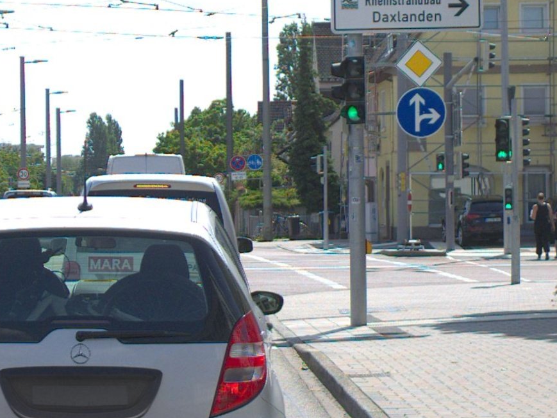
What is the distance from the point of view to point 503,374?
18.0 metres

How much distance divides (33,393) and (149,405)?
0.48 metres

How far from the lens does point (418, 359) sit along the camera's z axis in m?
19.7

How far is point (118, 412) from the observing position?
8.95m

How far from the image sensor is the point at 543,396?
53.0 ft

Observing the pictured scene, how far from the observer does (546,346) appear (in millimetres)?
20953

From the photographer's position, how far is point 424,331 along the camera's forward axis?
80.2 ft

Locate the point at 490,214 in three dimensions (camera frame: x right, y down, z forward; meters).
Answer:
(6.96, 0.18, 72.89)

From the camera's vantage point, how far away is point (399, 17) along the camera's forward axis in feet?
86.6

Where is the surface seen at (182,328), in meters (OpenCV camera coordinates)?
(-0.39, 0.48, 8.94)

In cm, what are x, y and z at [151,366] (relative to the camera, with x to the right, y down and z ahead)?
(-51, 63, 888)

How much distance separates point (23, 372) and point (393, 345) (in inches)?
533

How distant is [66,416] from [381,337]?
15.0 meters

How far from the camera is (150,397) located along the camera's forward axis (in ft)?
29.0

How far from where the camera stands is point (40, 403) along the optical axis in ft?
29.3
